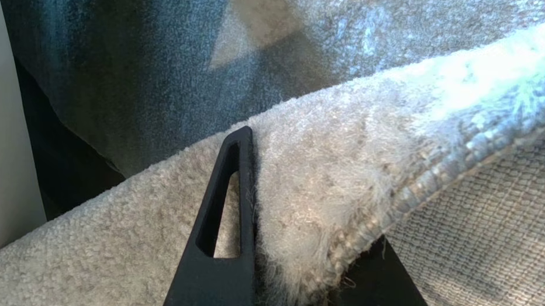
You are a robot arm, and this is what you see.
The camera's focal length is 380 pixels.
Tell me if point x=329, y=54 is nearer to the camera than 100 millimeters.
No

please estimate depth for point x=118, y=27
Answer in a sentence.
It's about 351 millimeters away.

Say the depth of point x=482, y=20. Tell me briefly.
Depth: 179 millimeters.

Let me know the depth of point x=369, y=52. Tell me briefly.
Around 219 millimeters.

What's the depth to point x=213, y=77? Answer in a sentence.
I'd estimate 304 millimeters.

Which sits further from the lens, point x=321, y=72 or point x=154, y=7? Answer in a sentence.
My answer is point x=154, y=7.

Can you measure point x=482, y=20 to point x=118, y=27? Answer in a sentence.
My estimate is 307 millimeters.

